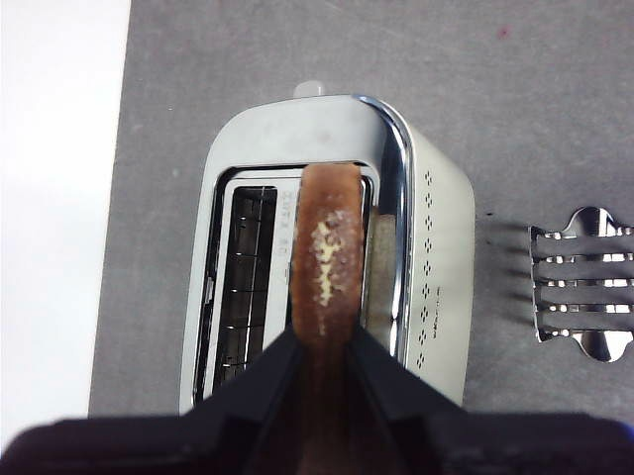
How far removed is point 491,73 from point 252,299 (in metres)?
0.287

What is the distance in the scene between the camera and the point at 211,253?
309 millimetres

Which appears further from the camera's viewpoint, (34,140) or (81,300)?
(81,300)

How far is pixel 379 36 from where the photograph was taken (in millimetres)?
462

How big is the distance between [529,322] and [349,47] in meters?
0.324

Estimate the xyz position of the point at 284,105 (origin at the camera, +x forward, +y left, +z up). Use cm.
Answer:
(28.6, 2.5, 8.5)

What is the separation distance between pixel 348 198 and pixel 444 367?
0.242 meters

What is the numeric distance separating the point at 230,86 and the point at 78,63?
22.6 centimetres

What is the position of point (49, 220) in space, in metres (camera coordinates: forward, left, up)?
(0.583, 0.355, 0.023)

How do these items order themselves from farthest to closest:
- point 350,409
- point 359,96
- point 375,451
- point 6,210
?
point 6,210 → point 359,96 → point 350,409 → point 375,451

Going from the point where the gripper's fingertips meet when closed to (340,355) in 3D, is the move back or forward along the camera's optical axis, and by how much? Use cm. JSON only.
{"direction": "back", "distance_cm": 2.6}

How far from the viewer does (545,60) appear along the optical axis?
379mm

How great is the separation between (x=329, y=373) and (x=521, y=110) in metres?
0.354

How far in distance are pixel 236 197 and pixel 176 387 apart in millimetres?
363

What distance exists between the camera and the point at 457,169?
35.2 centimetres

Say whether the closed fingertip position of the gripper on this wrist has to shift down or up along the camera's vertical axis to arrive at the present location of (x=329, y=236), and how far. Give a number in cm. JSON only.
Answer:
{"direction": "up", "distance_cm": 2.7}

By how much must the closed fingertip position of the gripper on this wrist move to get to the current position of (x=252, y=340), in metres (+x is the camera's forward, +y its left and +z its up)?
(0.192, 0.052, -0.047)

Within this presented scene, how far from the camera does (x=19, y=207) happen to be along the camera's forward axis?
55.2 cm

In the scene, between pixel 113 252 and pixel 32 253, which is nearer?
pixel 32 253

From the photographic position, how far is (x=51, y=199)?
0.585 metres

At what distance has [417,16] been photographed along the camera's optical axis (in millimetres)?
442

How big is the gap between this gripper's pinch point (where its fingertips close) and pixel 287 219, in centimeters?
15.2

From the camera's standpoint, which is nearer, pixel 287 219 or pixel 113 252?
pixel 287 219

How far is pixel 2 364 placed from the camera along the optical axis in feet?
1.772

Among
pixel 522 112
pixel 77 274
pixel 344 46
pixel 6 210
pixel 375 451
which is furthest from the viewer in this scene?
pixel 77 274

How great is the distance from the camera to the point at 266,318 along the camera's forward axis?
281mm

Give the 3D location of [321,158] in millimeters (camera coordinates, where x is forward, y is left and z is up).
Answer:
(268, 2, 47)
